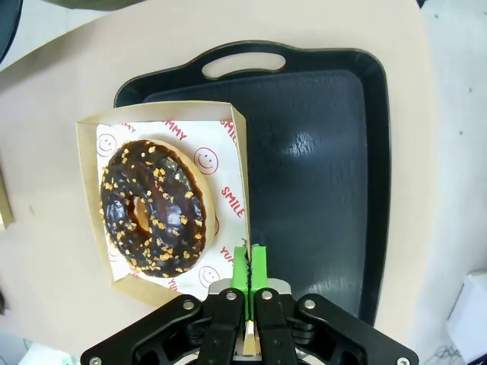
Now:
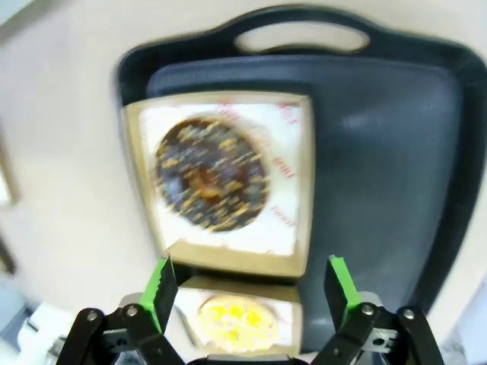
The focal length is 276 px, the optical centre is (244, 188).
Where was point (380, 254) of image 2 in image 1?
[326, 222]
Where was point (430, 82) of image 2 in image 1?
[335, 82]
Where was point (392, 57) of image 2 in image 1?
[303, 69]
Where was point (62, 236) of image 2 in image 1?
[55, 256]
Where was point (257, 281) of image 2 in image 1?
hidden
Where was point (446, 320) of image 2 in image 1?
[410, 285]
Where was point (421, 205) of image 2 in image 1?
[350, 175]
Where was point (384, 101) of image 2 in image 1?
[303, 101]
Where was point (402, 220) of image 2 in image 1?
[337, 190]
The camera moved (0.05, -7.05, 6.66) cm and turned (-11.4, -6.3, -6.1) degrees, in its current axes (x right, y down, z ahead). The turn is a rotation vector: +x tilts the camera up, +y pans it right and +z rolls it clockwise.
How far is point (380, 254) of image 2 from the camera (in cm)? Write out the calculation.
In image 1: (326, 222)
Lens distortion: too large to triangulate
Depth ≈ 23.2 cm
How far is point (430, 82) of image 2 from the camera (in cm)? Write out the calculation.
In image 1: (335, 82)
Lens distortion: too large to triangulate
Depth ≈ 15.9 cm
